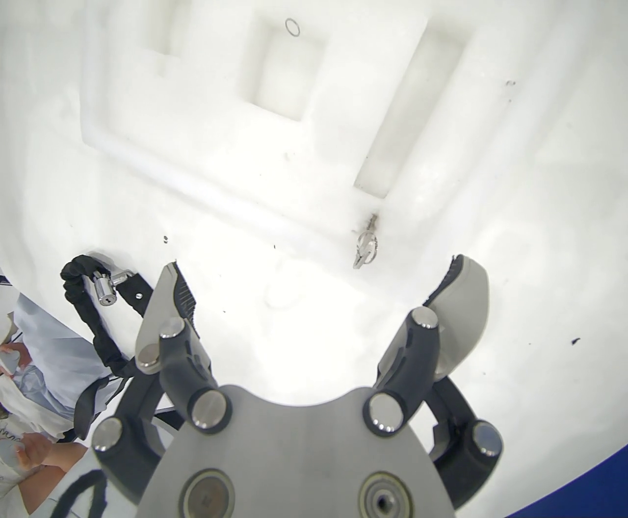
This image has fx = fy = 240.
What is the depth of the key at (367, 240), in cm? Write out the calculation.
Actual size ≈ 3.4 cm
Edge pixels: (364, 264), (372, 214)
Size in the image = √((372 - 364)² + (264 - 214)²) = 51 px
Depth = focal length · actual size / size in the image = 240 · 3.4 / 51 = 16.0 cm
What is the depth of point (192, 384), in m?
0.066
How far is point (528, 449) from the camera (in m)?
0.220
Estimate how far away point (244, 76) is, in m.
0.150
